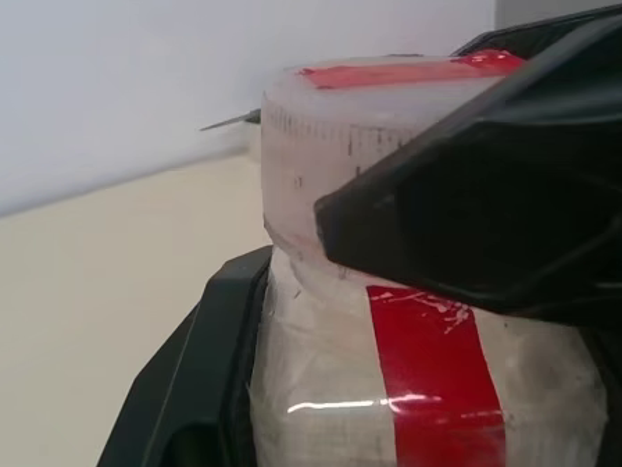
- Quick one: depth of point (315, 406) (centimetres)?
- Approximately 6 cm
- Quick one: depth of point (368, 357) (centimetres)?
- Approximately 6 cm
- Quick one: depth of point (399, 446) (centimetres)?
- Approximately 6 cm
- Quick one: depth of point (146, 400) (centimetres)?
- Approximately 6 cm
- Quick one: depth of point (350, 295) (centimetres)?
- Approximately 7 cm
- Quick one: depth of point (301, 306) (centimetres)?
- Approximately 7 cm
